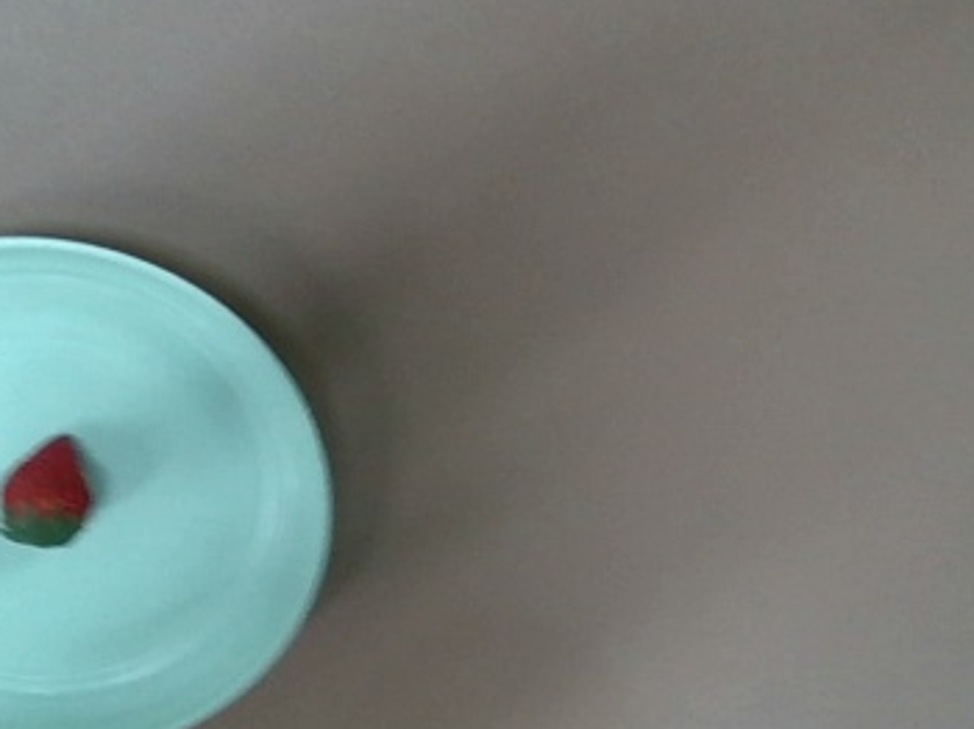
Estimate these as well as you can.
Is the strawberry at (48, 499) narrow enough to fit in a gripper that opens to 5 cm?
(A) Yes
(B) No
(A)
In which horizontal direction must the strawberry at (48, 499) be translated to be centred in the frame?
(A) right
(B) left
(A)
